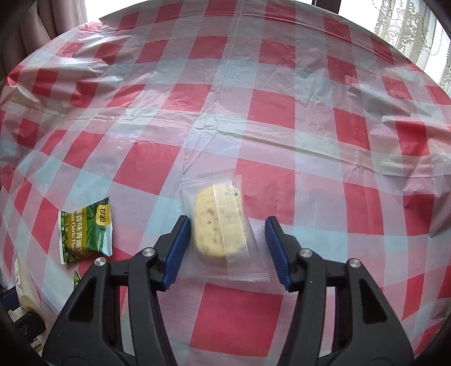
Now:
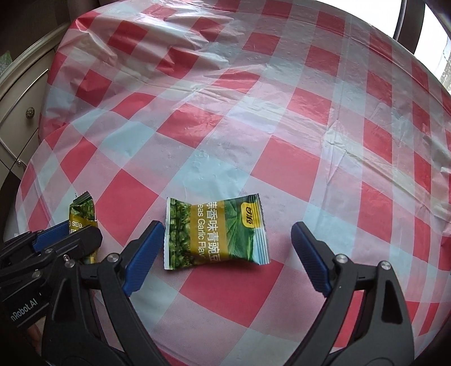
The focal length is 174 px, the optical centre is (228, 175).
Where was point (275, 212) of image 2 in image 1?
[127, 210]
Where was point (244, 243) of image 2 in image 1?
[96, 239]
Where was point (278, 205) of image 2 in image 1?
[130, 203]
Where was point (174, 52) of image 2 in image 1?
[80, 85]
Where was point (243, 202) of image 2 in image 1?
[99, 205]
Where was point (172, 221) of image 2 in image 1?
[62, 228]
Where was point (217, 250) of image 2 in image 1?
[80, 245]
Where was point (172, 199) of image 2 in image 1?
[62, 212]
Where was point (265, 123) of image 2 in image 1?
[134, 130]
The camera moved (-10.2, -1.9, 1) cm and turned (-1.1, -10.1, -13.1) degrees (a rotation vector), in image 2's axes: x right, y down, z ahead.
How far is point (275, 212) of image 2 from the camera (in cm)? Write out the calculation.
Match in image 1: (127, 210)
Lens distortion: too large to triangulate
Depth by eye ~ 13.0 cm
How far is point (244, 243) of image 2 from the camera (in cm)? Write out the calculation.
Match in image 1: (96, 239)
Lens distortion: too large to triangulate
Depth by eye ~ 10.7 cm
